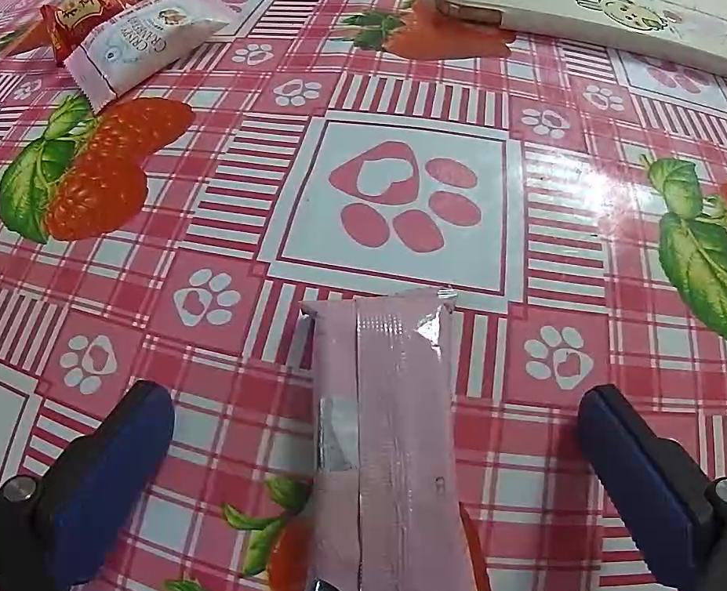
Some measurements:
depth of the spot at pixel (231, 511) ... 10.1 centimeters
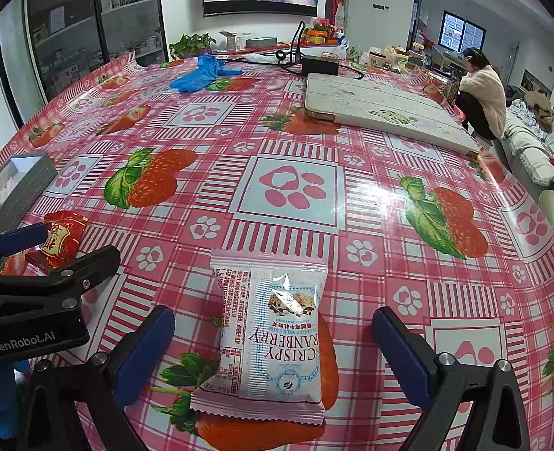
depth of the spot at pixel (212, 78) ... 33.8 centimeters
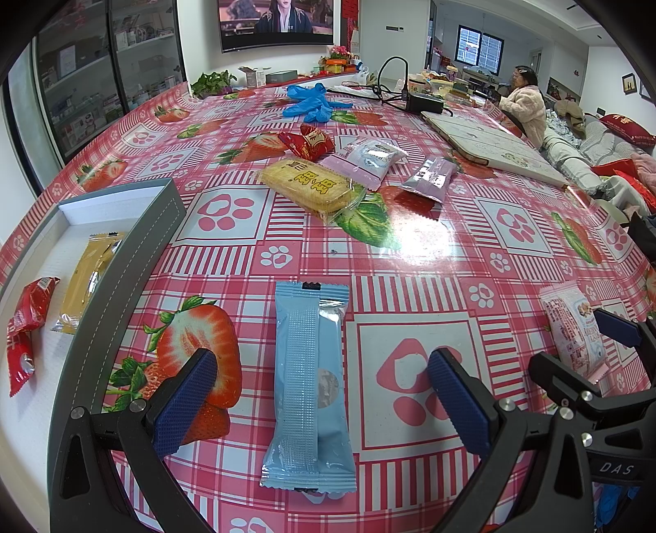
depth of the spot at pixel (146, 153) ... 28.1 centimeters
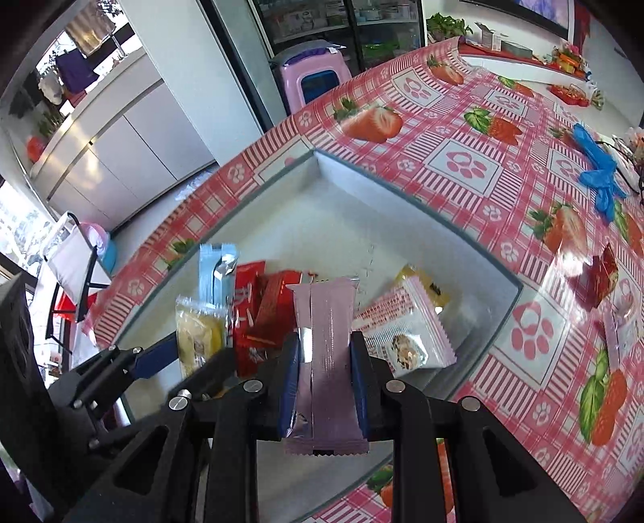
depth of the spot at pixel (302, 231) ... 20.8 centimeters
